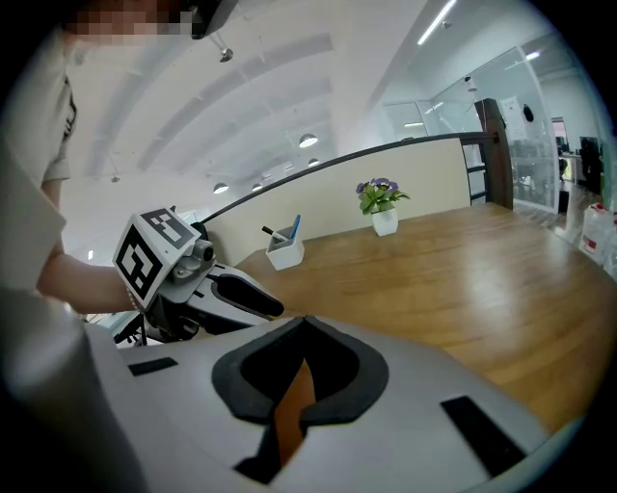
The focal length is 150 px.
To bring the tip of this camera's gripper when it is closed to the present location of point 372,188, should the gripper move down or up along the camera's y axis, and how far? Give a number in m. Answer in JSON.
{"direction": "up", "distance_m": 0.181}

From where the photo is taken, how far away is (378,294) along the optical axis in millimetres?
196

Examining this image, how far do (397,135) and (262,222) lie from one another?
3635 millimetres

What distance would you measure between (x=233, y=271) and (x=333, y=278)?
0.179m

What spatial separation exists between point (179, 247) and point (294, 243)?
296mm

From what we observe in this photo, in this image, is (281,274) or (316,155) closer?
(281,274)

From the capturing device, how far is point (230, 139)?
336.1cm

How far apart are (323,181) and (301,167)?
526.6 centimetres

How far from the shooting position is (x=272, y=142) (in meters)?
4.229

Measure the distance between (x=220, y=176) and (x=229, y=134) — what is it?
2006mm

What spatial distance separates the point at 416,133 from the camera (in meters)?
2.412

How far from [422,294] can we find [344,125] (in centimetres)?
464.6

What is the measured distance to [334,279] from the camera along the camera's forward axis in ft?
0.900

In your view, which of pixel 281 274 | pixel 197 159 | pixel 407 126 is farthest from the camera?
pixel 197 159

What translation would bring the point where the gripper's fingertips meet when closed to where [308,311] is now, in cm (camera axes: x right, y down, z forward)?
(0.8, 5.7, 11.0)

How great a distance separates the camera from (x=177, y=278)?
0.106m

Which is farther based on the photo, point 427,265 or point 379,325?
point 427,265

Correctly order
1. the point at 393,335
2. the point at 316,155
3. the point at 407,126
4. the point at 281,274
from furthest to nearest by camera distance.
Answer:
the point at 316,155
the point at 407,126
the point at 281,274
the point at 393,335

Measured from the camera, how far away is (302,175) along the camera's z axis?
0.616 metres

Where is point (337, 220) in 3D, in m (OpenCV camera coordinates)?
(0.135, -0.096, 0.650)

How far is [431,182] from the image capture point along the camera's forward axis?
1.802ft

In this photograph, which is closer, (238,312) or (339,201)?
(238,312)

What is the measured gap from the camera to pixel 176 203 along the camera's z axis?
357.0cm

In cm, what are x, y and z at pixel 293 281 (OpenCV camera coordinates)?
(-3.4, 9.1, 32.4)

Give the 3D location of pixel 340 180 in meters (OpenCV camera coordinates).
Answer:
(0.142, -0.268, 0.598)

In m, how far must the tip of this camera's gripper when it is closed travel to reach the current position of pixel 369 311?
0.118

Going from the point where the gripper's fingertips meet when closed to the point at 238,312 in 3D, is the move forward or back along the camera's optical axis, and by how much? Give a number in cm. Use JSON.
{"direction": "forward", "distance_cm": 2.3}
